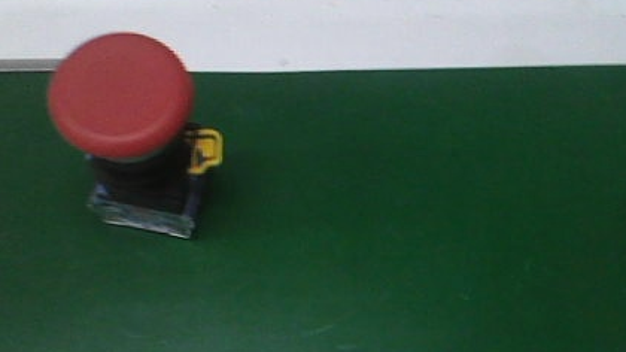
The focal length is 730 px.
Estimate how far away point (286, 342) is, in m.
0.258
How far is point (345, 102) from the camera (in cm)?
28.6
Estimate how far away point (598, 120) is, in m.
0.291
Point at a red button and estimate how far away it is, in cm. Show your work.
Position in the image: (121, 91)
Opposite edges: (48, 95), (193, 95)
Span in the image = 193 - 48 = 145 px
Real span ≈ 4.0 cm
Distance = focal length × real span / span in the image = 730 × 4.0 / 145 = 20.1 cm
